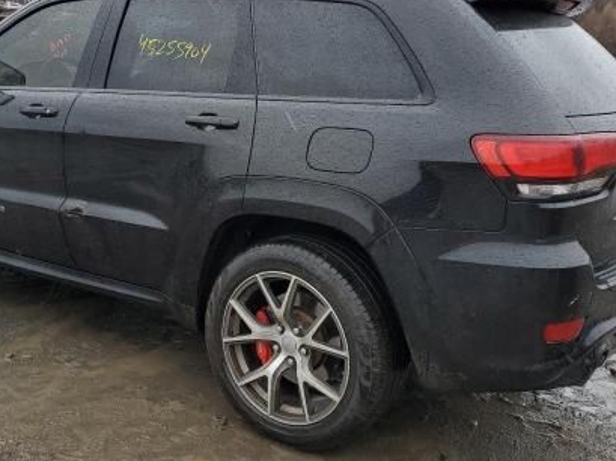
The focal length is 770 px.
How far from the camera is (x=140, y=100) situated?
11.1ft

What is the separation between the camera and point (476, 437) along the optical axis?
3.33 metres

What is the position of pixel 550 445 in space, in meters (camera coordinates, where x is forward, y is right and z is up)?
(3.31, 0.99, -0.88)

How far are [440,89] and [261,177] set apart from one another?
2.47ft

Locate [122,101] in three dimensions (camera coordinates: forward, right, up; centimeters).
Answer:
(343, -84, 58)

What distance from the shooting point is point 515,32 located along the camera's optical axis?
9.48 ft

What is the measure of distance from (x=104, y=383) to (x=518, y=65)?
2270mm

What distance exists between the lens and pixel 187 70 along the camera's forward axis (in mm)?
3336

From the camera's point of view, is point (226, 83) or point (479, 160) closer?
point (479, 160)

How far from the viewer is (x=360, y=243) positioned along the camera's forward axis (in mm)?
2813

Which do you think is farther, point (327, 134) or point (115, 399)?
point (115, 399)

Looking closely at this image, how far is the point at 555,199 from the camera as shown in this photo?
260cm

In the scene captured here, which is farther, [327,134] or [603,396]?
[603,396]

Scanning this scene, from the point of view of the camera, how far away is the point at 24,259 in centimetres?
396

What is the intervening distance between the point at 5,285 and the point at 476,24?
3.33m

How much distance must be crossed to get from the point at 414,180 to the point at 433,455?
118 centimetres

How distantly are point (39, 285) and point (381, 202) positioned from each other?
2.80m

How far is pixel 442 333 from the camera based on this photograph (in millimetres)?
2748

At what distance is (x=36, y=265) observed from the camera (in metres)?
3.90

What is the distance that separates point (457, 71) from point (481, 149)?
0.32m

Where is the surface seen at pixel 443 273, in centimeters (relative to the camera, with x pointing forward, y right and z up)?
(269, 46, -14)
